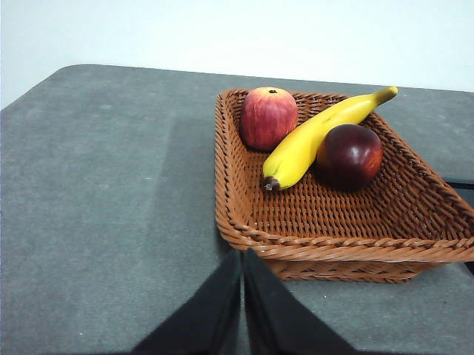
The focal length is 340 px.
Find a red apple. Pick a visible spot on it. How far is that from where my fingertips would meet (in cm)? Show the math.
Where the fingertips would meet: pixel (245, 258), depth ≈ 12.3 cm
Red apple: pixel (268, 117), depth ≈ 38.0 cm
Ahead = object depth − fingertip depth = 38.0 − 12.3 = 25.7 cm
Right of the fingertips ≈ 2.8 cm
Down from the fingertips ≈ -9.9 cm
Distance = √(ahead² + right² + down²) = √(25.7² + 2.8² + (-9.9)²) = 27.7 cm
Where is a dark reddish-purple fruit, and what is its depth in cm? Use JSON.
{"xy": [348, 155], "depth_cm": 32.9}
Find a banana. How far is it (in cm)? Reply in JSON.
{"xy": [319, 137], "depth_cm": 37.1}
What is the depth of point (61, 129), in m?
0.44
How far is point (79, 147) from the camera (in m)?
0.41
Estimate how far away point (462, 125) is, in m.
0.58
